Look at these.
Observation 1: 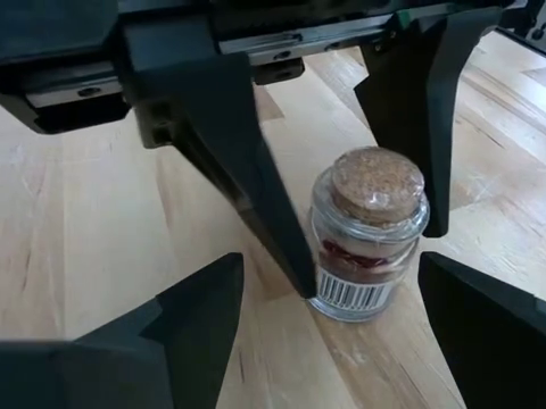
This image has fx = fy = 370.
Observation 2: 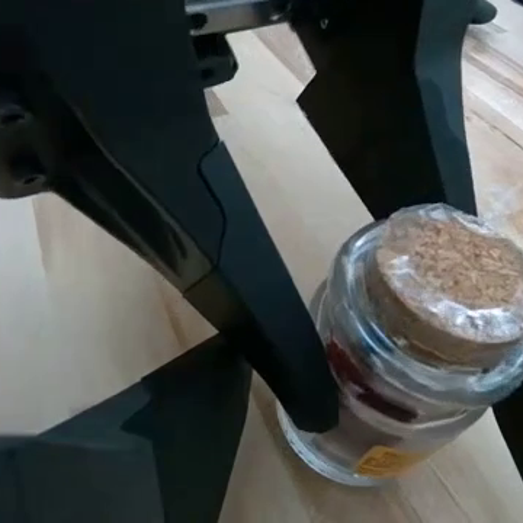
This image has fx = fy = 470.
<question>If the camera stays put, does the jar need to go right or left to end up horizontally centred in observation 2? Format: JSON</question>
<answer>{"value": "left"}</answer>
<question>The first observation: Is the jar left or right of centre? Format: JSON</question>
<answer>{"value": "right"}</answer>
